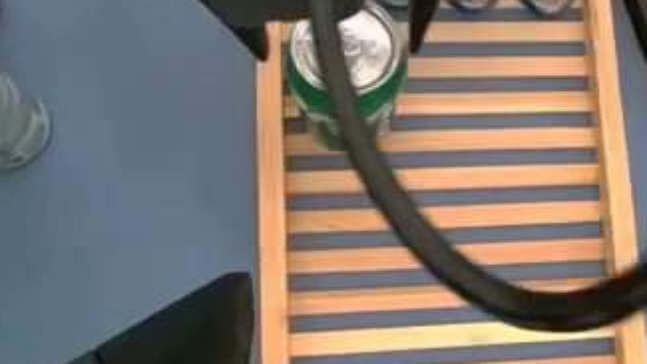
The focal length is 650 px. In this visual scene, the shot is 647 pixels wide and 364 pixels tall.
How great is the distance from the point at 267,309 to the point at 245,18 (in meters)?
0.26

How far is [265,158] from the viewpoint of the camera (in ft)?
1.45

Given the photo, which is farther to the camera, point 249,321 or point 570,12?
point 570,12

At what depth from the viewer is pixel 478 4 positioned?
0.46m

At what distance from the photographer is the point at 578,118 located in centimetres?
45.7

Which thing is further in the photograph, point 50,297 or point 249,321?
point 50,297

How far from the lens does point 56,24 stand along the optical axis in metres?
0.48

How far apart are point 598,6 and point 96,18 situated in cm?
36.1

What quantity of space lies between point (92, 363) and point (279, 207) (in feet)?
1.17

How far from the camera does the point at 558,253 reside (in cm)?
43.7

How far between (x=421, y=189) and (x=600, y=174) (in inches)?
5.18

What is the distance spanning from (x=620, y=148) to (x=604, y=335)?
0.13 metres

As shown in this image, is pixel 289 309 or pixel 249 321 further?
pixel 289 309

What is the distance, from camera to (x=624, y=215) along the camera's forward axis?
0.43m

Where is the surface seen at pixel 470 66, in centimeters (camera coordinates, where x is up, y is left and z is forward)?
(8.4, -10.8, 46.4)

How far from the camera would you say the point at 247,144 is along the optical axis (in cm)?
46.0

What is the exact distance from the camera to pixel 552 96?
0.46 m

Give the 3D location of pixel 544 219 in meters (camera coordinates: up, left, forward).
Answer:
(-0.027, -0.157, 0.442)

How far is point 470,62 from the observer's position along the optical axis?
0.47 meters

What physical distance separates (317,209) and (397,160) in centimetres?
6.5

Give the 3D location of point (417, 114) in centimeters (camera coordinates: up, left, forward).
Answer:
(4.8, -6.8, 45.9)
